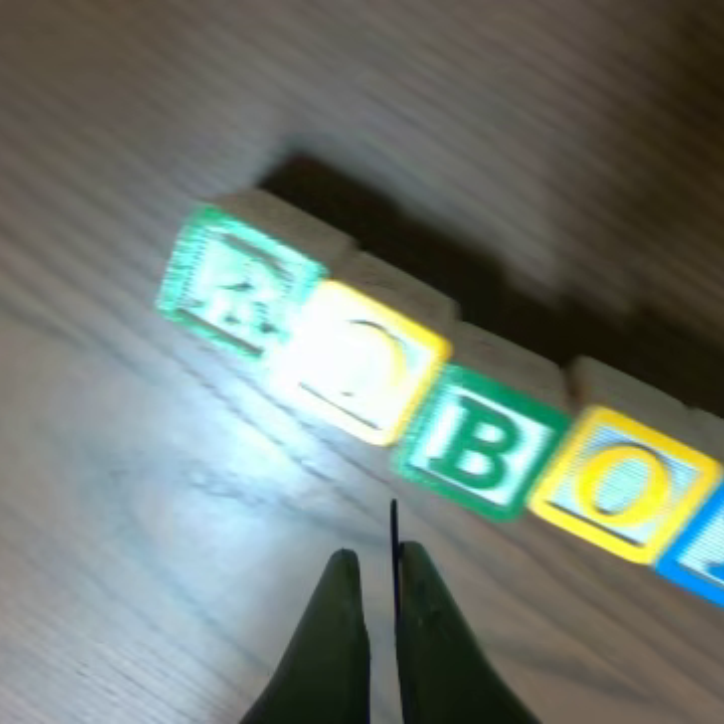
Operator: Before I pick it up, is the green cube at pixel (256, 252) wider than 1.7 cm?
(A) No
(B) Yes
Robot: (B)
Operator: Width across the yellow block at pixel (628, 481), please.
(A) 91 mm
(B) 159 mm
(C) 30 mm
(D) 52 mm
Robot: (C)
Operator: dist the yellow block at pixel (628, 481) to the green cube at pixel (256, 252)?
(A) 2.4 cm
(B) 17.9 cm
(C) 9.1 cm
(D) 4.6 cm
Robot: (C)
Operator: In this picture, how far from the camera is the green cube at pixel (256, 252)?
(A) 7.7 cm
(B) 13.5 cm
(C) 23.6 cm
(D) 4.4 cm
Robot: (B)
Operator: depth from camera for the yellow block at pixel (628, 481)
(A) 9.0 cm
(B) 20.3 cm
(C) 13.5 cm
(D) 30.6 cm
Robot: (C)
